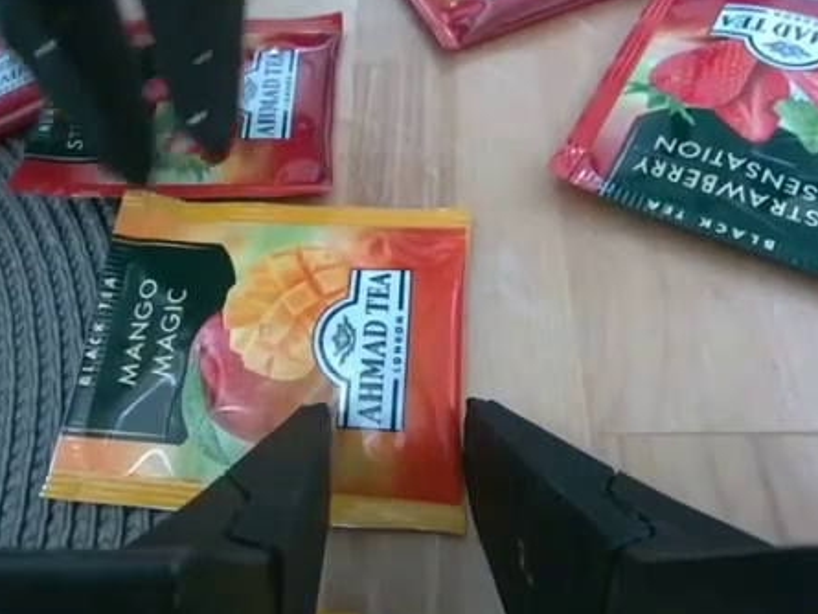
Is the red strawberry sachet at (747, 124) located on the left relative to the gripper in this image?
[A] No
[B] Yes
Answer:
[A]
Vertically, in the gripper's view, how far is the red strawberry sachet at (747, 124) from the jaws' center line?
[A] up 5.0 cm
[B] down 5.0 cm
Answer:
[A]
How far does the hand have to reach forward to get level with the red strawberry sachet at (747, 124)?
[A] 3.3 cm
[B] 6.2 cm
Answer:
[A]
